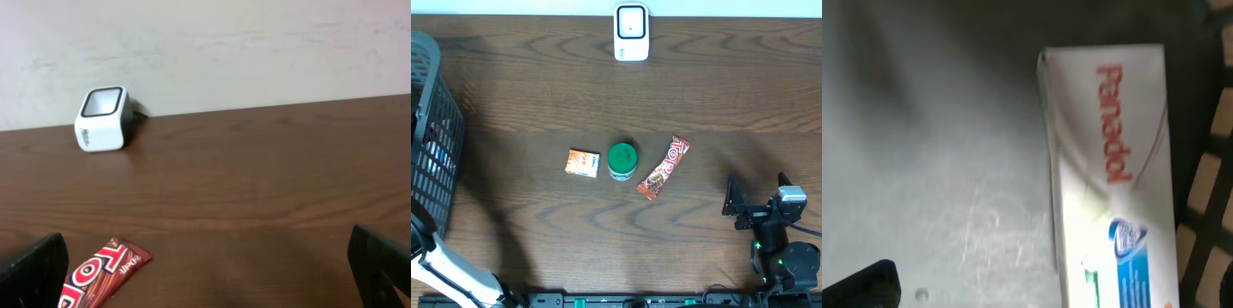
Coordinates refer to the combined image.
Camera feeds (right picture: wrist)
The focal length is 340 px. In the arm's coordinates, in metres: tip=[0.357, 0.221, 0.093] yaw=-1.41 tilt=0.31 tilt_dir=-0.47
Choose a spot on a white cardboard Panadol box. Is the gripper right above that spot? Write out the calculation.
White cardboard Panadol box: pixel (1114, 181)
Going straight down, the gripper lands at: (1031, 199)
Gap right in the image: about 0.032 m
Gap up in the image: about 0.016 m
Image right, in the arm's axes = (cos(yaw), sin(yaw)) = (cos(-1.41), sin(-1.41)) = (0.160, -0.987)
Image up, in the arm's axes = (-sin(yaw), cos(yaw)) = (0.987, 0.160)
Move = gap right * image right + gap up * image up = 0.032 * (0.160, -0.987) + 0.016 * (0.987, 0.160) = (0.021, -0.029) m
Goal = tip + move = (0.357, 0.221) + (0.021, -0.029) = (0.378, 0.192) m
Length of the move = sqrt(0.021^2 + (-0.029)^2) = 0.036 m
Lined up (within 0.02 m)? 0.036 >= 0.02, so no
